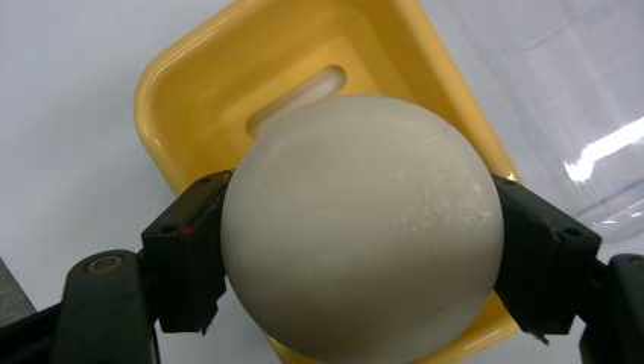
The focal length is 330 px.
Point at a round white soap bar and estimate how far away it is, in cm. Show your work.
Position in the image: (363, 220)
Edge pixels: (222, 229), (501, 229)
Size in pixels = 501 − 222 = 279 px
Actual size ≈ 6.1 cm
Depth = focal length × actual size / size in pixels = 330 × 6.1 / 279 = 7.2 cm
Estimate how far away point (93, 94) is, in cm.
14.1
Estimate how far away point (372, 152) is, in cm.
6.8
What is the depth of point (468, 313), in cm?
7.0
